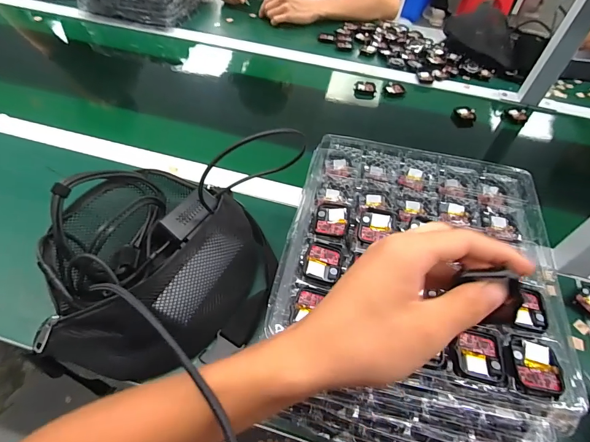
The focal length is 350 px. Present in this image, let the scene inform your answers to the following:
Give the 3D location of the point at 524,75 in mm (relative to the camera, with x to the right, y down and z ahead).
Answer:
(520, -331, 794)

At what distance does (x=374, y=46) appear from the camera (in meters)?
0.883

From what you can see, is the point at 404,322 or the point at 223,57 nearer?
the point at 404,322

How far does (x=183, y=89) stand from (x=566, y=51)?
158.5 centimetres

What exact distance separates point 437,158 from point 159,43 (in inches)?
31.66

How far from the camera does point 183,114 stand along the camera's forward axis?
1.839m

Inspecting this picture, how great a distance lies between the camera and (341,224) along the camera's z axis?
0.380 meters

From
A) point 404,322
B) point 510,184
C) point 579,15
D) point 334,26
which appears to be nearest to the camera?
point 404,322

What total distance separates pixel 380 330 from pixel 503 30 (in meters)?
0.941

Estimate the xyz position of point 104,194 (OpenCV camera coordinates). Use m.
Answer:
(-0.245, -0.035, 0.443)

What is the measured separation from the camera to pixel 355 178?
43.1 centimetres

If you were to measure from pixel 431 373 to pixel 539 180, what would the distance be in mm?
1240

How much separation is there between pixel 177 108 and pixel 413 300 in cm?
187.8

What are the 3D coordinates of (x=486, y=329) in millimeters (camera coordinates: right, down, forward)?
(179, 102, 326)

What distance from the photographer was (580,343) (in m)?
0.439

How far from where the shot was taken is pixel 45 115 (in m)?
1.720

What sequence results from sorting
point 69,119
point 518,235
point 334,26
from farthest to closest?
point 69,119 → point 334,26 → point 518,235

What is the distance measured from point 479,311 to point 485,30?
93.2 centimetres

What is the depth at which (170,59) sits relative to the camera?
95.2 cm

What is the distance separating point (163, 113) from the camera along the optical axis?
1828mm

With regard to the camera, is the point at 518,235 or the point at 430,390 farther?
the point at 518,235

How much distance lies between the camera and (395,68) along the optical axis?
84.9cm

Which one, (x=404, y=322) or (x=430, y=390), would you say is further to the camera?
(x=430, y=390)
